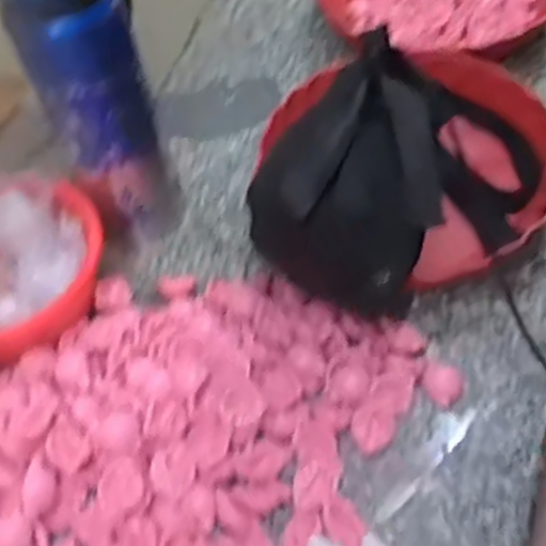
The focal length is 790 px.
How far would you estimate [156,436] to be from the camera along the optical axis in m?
0.544

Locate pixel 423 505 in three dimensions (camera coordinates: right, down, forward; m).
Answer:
(0.098, 0.151, 0.523)

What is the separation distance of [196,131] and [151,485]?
35.0cm

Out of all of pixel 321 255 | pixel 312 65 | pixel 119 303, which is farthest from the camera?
pixel 312 65

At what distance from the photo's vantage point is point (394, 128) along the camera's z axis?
1.795 feet

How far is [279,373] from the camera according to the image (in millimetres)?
555

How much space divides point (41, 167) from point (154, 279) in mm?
204

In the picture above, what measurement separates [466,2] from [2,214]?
1.650ft

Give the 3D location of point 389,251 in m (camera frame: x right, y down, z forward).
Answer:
(0.077, -0.014, 0.521)

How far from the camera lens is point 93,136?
1.873ft

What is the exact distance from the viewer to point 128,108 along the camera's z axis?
22.84 inches

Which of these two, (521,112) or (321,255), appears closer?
(321,255)

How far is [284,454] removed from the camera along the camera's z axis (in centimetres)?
54.7

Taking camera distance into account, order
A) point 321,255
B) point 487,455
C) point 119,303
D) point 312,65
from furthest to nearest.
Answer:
point 312,65, point 119,303, point 487,455, point 321,255

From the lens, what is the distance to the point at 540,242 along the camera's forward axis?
2.053 feet

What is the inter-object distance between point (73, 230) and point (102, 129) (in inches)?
3.81

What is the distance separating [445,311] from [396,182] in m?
0.132

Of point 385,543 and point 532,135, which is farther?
point 532,135

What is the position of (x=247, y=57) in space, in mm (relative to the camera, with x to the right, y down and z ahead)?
(-26, -221, 803)

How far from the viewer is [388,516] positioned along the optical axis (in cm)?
52.1

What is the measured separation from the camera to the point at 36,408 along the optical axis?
56.2cm

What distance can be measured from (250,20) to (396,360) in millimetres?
455
